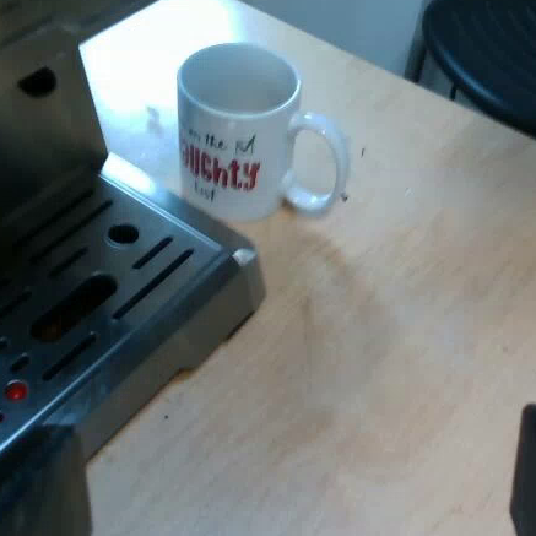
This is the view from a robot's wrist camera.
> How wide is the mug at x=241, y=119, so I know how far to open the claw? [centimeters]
Approximately 10.3 centimeters.
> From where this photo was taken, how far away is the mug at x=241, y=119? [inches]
Approximately 17.9 inches.
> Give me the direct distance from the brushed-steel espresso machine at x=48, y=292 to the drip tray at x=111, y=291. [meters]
Approximately 0.033 meters.
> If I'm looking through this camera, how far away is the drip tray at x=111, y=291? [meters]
Approximately 0.417 meters.
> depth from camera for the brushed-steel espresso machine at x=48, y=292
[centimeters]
Approximately 40.3 centimeters.
